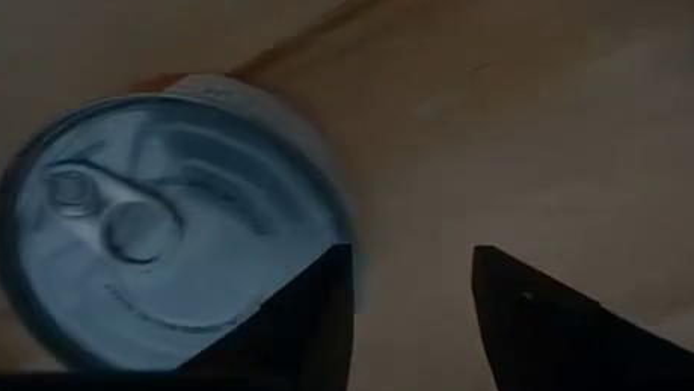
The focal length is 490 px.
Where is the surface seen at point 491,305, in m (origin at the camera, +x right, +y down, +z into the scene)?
(0.027, 0.021, 0.091)

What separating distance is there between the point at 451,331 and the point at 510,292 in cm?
8.5

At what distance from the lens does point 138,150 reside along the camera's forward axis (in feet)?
0.447

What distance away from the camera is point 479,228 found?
145 millimetres

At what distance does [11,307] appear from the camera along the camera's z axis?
16.3 cm

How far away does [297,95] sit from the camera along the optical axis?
0.131 m

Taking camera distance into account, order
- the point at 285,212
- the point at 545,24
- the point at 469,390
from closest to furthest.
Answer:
the point at 545,24 < the point at 285,212 < the point at 469,390

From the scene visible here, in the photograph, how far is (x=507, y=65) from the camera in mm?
125

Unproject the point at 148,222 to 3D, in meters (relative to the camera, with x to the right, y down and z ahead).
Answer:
(-0.057, 0.008, 0.143)

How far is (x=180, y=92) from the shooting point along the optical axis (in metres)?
0.131

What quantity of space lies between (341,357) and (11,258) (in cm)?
11.6

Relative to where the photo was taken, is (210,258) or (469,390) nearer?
(210,258)

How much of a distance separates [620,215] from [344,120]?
3.42 inches

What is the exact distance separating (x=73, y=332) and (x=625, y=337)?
0.158 meters

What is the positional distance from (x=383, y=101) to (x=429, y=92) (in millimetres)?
12

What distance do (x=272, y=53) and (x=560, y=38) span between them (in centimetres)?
7.5

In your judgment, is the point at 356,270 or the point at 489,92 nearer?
the point at 489,92

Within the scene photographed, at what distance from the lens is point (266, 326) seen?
2.64 inches

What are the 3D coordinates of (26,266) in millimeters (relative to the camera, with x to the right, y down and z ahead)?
(-96, 21, 152)

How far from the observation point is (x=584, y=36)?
12.1 cm

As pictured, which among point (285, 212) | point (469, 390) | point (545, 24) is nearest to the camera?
point (545, 24)

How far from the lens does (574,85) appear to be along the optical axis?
0.415 feet

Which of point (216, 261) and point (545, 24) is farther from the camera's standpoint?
point (216, 261)
